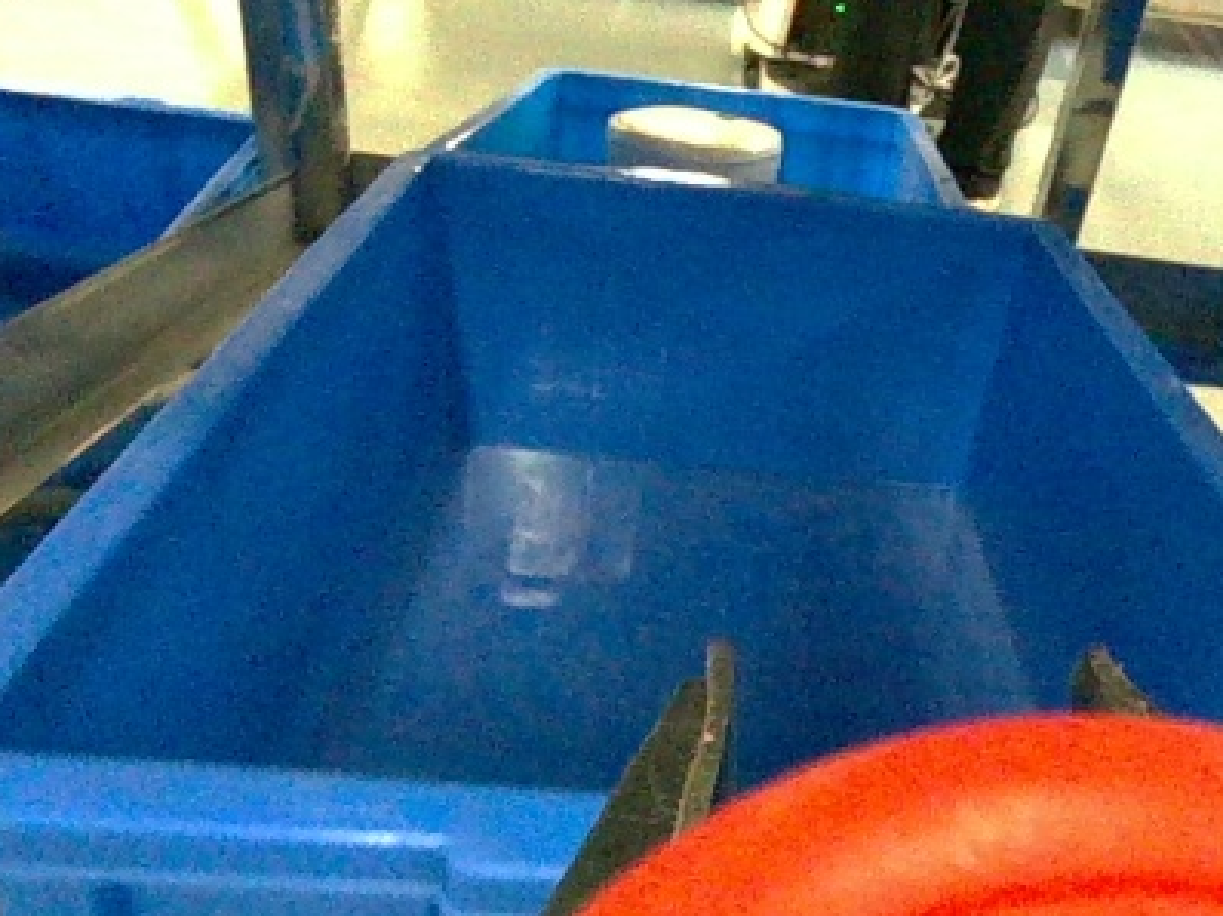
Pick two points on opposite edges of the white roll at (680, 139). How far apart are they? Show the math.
Actual size ≈ 13.5 cm
Edges: (608, 130), (779, 153)
Size in the image = √((779 - 608)² + (153 - 130)²) = 173 px
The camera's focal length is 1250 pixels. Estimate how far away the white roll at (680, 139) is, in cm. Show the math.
Depth = focal length · actual size / size in the image = 1250 · 13.5 / 173 = 97.5 cm
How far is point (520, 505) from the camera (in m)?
0.674
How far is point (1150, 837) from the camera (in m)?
0.067
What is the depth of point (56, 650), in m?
0.278
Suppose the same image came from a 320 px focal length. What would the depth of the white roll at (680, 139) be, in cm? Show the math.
Depth = focal length · actual size / size in the image = 320 · 13.5 / 173 = 25.0 cm
